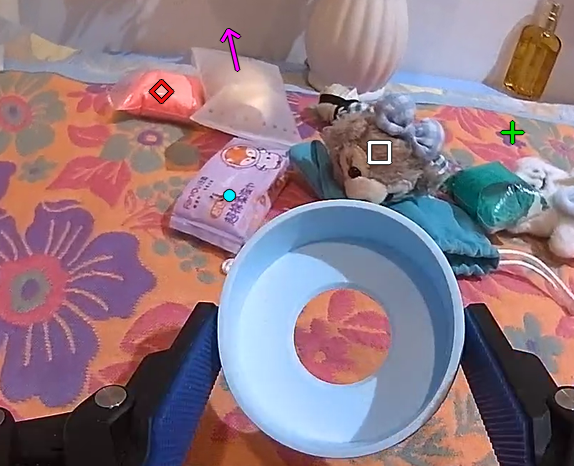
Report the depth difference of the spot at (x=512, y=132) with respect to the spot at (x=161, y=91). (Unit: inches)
~3.5 inches.

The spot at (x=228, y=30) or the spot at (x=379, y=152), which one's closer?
The spot at (x=379, y=152).

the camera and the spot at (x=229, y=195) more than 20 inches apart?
No.

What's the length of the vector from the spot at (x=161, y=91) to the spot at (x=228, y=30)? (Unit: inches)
~7.4 inches.

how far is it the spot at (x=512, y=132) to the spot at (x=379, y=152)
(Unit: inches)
~9.5 inches.

